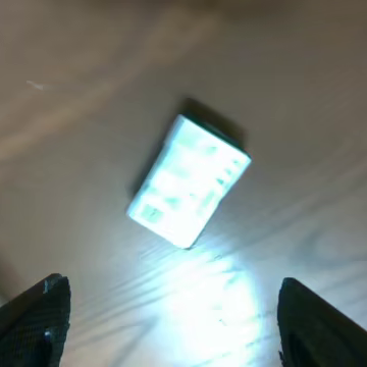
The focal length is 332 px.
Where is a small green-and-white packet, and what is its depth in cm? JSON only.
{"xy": [190, 181], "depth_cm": 24.3}
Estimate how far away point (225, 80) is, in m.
0.256
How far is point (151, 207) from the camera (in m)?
0.249
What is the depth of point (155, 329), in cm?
30.4
